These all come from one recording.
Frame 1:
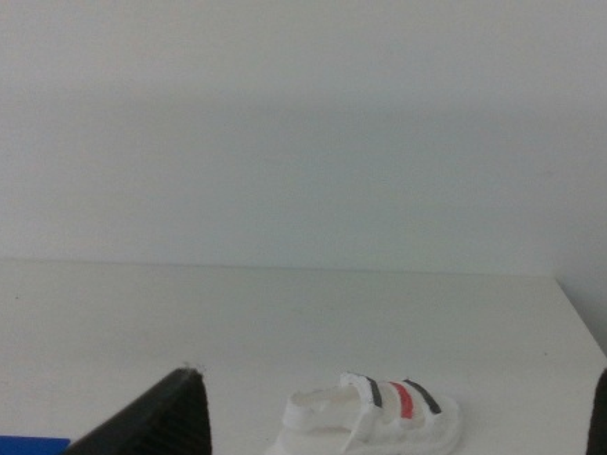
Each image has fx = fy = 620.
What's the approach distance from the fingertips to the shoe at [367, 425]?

roughly 23.0 cm

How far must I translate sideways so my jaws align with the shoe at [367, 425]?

0.6 cm left

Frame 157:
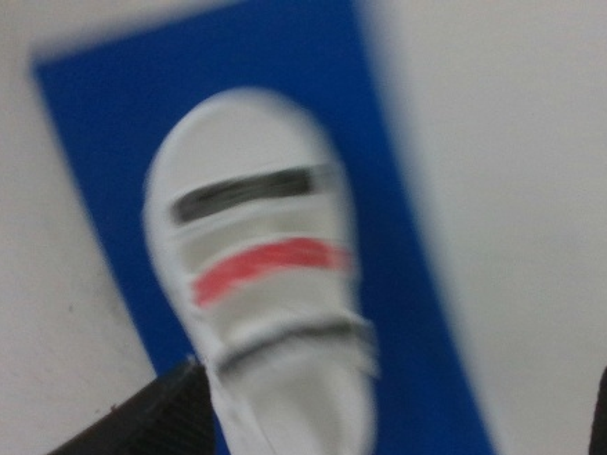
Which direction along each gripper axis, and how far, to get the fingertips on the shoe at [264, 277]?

3.1 cm left, then 1.2 cm up, then 4.2 cm forward

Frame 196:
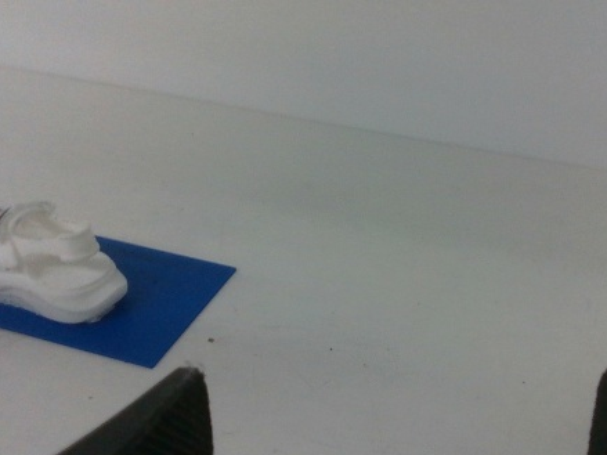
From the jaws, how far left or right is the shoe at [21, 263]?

19.3 cm left

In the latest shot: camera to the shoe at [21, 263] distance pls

roughly 34.0 cm

